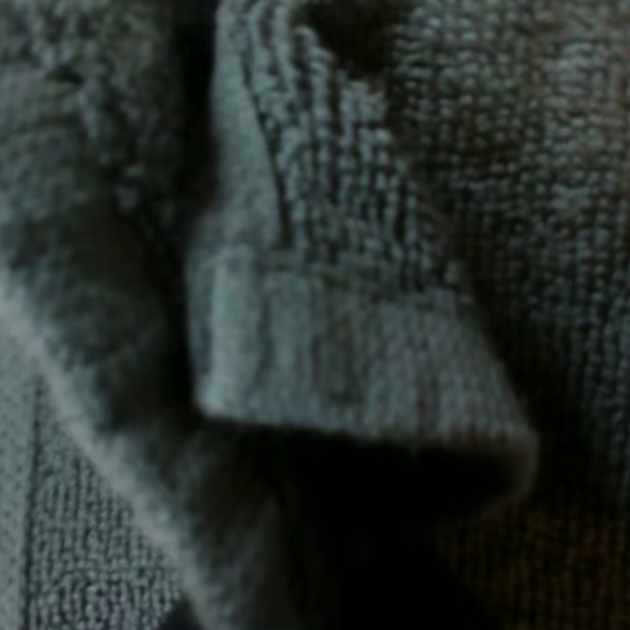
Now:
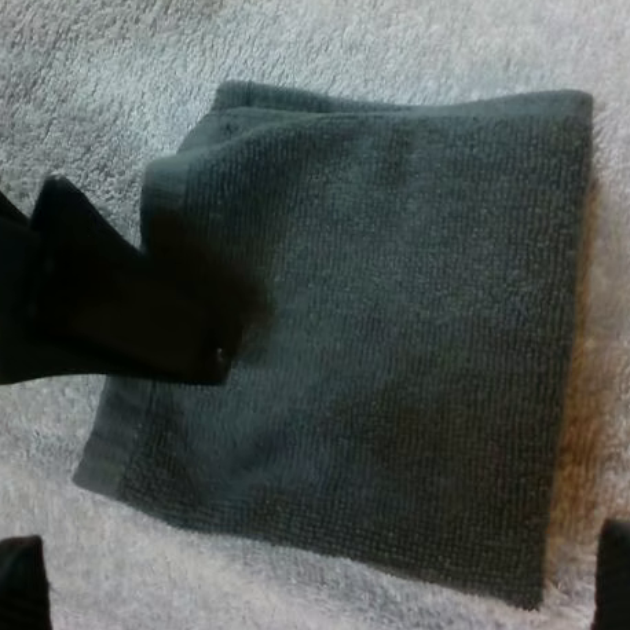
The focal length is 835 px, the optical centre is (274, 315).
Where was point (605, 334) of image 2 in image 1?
out of view
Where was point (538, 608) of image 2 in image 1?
out of view
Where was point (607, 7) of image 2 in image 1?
out of view
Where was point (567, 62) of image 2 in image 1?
out of view
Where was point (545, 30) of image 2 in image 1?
out of view
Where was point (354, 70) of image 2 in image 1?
out of view
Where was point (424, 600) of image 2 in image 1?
out of view
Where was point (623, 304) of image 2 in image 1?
out of view
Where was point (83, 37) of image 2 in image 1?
out of view
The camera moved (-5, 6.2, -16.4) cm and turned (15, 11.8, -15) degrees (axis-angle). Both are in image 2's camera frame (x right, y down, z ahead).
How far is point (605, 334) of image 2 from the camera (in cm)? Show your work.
Match in image 1: out of view, so can't triangulate
Depth by eye ≈ 27.1 cm
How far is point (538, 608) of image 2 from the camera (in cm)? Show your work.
Match in image 1: out of view, so can't triangulate
Depth by eye ≈ 26.5 cm
